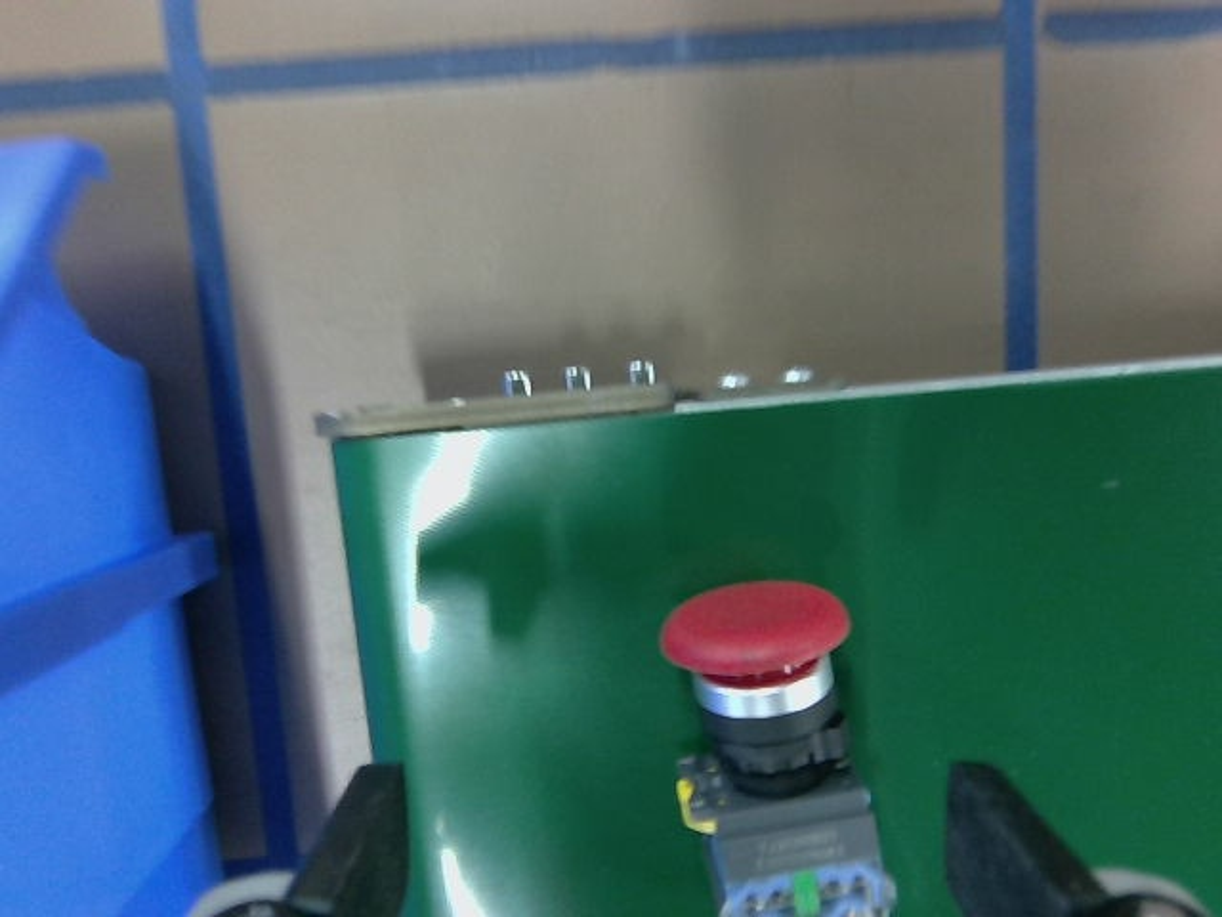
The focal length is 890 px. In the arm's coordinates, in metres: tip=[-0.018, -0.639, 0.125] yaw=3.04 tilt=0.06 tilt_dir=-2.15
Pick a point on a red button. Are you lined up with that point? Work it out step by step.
Red button: at (766, 629)
Where the gripper would land: (665, 693)
Offset right in the picture ~ 0.022 m
Offset up in the picture ~ 0.017 m
Picture right, in the arm's axes = (cos(yaw), sin(yaw)) = (cos(3.04), sin(3.04)) = (-0.995, 0.101)
Picture up, in the arm's axes = (-sin(yaw), cos(yaw)) = (-0.101, -0.995)
Move = offset right * picture right + offset up * picture up = 0.022 * (-0.995, 0.101) + 0.017 * (-0.101, -0.995) = (-0.024, -0.015) m
Goal = tip + move = (-0.018, -0.639) + (-0.024, -0.015) = (-0.042, -0.654) m
Distance to move = sqrt((-0.024)**2 + (-0.015)**2) = 0.028 m
Lined up (within 0.02 m)? 0.028 >= 0.02, so no
